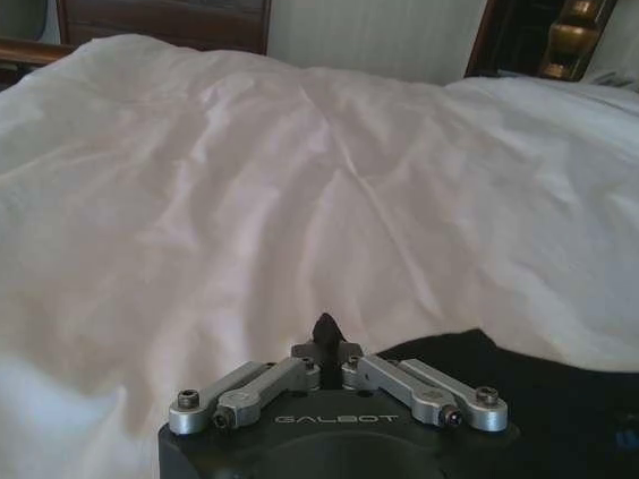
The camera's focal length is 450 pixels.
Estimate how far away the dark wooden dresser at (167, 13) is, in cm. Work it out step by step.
Real size: about 113.7 cm
Edge pixels: (59, 13), (269, 13)
Apparent size = 269 - 59 = 210 px
Distance = focal length * real size / apparent size = 450 * 113.7 / 210 = 243.6 cm
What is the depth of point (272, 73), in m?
1.026
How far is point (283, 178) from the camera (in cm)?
49.4
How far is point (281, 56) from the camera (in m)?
3.110
